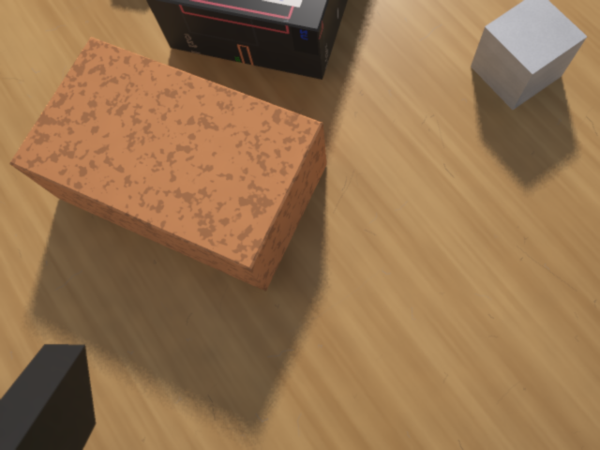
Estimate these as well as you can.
In the wrist camera image, pointing straight at the cube @ <526, 50> requires the gripper to move up.
In the wrist camera image, pointing straight at the spot at <172, 15> requires the gripper to move up.
Only counting the approach direction, the box @ <177, 159> is forward of the fingertip plane by 5.2 inches.
Relative to the camera, the cube @ <526, 50> sits at a depth of 9.1 inches.
Aligning the TCP with the spot at <440, 206> requires a shift to the right.
To be in line with the box @ <177, 159>, the fingertips should slide 2.2 inches to the left.
